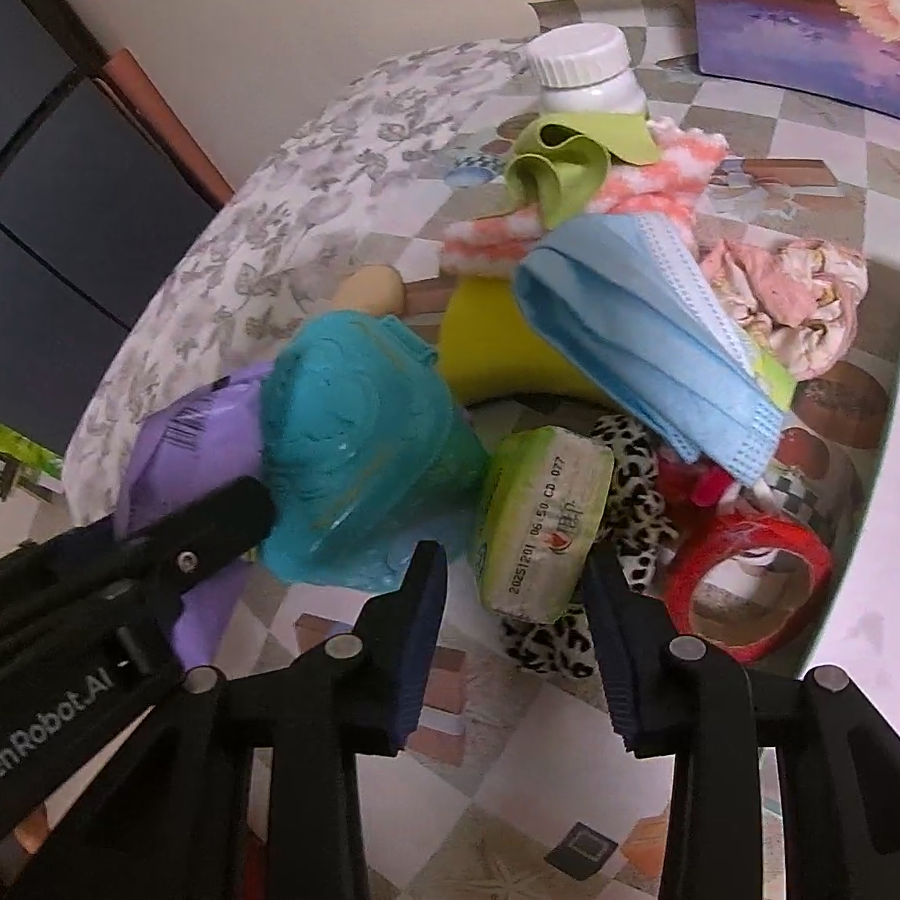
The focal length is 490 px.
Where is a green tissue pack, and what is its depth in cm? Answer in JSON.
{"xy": [544, 520], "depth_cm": 11.7}
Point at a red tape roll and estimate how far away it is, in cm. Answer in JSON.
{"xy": [748, 571], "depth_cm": 16.4}
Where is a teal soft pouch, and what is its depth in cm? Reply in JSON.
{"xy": [357, 452], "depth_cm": 13.5}
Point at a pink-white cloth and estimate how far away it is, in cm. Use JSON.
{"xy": [665, 180], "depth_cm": 18.0}
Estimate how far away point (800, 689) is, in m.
0.065
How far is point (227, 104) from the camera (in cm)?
83.4
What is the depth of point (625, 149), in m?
0.175
